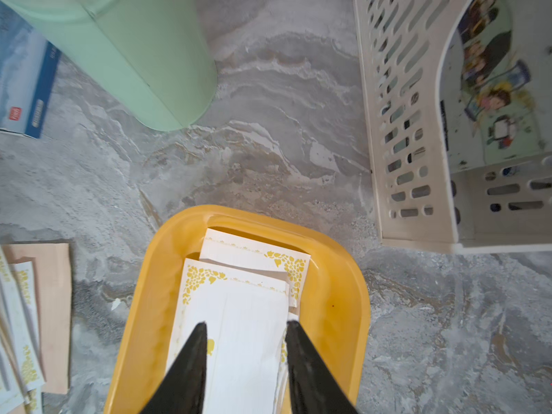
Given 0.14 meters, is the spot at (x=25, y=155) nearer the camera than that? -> No
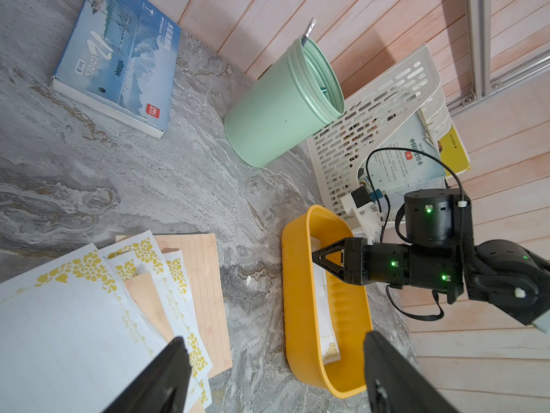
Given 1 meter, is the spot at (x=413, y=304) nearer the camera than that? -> Yes
